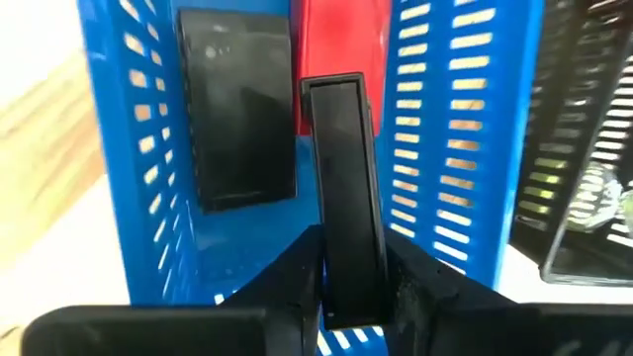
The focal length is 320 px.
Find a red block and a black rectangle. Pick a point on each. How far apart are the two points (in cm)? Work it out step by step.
Red block: at (339, 26), depth ~ 10.6 cm
Black rectangle: at (233, 43), depth ~ 9.7 cm
Offset in the image plane ~ 3.4 cm
Depth offset = 10.6 - 9.7 = 0.9 cm
Distance = sqrt(offset in the image plane**2 + depth offset**2) = sqrt(3.4**2 + 0.9**2) = 3.5 cm
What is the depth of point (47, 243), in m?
0.10
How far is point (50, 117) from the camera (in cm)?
9.6
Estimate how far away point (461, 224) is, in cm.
12.1
